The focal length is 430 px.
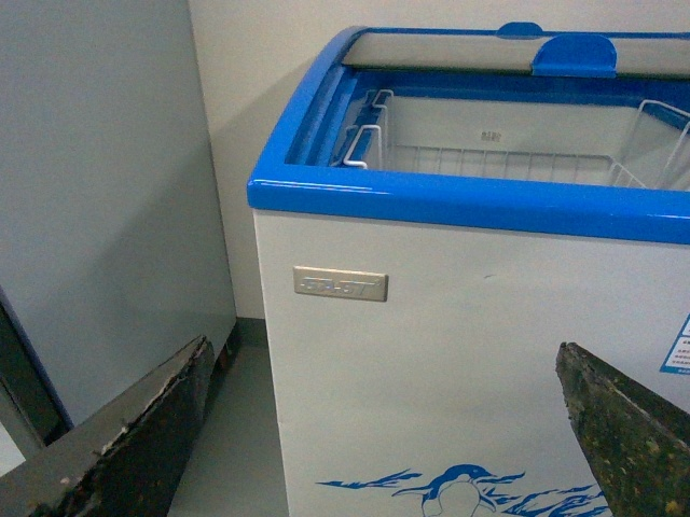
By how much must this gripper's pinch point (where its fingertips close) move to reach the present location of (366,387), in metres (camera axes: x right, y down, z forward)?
(0.009, 0.084, 0.267)

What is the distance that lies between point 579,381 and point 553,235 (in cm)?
20.3

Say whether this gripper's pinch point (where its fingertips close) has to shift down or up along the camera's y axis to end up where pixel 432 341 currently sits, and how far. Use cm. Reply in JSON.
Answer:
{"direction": "down", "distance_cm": 3.8}

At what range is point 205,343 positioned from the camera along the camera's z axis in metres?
0.097

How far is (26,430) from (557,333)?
578mm

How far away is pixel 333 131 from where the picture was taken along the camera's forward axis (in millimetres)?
404

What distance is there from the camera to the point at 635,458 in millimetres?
77

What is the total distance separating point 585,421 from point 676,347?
0.283 meters

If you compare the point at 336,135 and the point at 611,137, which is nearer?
the point at 336,135

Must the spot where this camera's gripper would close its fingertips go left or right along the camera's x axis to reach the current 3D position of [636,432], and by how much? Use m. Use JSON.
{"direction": "right", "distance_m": 0.043}

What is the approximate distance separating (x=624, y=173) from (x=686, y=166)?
0.140m

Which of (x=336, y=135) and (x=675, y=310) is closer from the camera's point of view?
(x=675, y=310)

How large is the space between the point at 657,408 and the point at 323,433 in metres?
0.369

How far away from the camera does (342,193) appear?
10.95 inches

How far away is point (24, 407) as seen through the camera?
1.597ft

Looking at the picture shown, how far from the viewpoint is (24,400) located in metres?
0.486

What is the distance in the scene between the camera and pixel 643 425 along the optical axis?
0.075 meters

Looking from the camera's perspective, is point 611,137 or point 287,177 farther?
point 611,137

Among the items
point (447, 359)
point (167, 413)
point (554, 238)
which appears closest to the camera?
point (167, 413)

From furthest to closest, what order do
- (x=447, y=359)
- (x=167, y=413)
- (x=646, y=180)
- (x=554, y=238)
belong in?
(x=646, y=180) → (x=447, y=359) → (x=554, y=238) → (x=167, y=413)

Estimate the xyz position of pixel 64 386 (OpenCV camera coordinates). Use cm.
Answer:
(-36.0, 15.6, 54.8)

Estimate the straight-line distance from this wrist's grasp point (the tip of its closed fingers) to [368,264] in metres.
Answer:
0.205

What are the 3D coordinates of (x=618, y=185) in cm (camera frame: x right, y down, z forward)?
(44.9, -13.0, 70.0)

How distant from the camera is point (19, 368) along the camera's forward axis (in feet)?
1.568

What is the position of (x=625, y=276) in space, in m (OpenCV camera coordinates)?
(0.184, 0.008, 0.280)

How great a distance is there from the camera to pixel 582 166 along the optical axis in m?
0.742

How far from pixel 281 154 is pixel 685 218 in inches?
10.17
